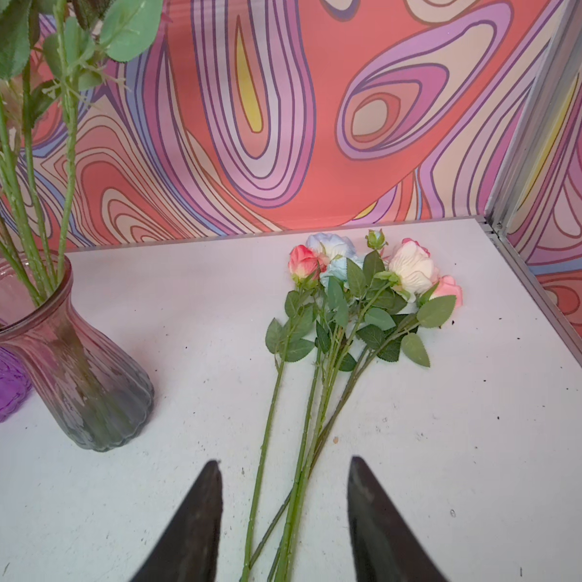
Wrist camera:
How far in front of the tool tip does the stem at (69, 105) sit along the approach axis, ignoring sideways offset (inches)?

7.8

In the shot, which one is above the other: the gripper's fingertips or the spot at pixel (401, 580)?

the gripper's fingertips

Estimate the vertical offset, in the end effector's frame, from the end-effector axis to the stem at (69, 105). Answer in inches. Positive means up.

3.7

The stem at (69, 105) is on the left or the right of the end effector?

left

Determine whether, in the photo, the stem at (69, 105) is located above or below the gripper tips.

above

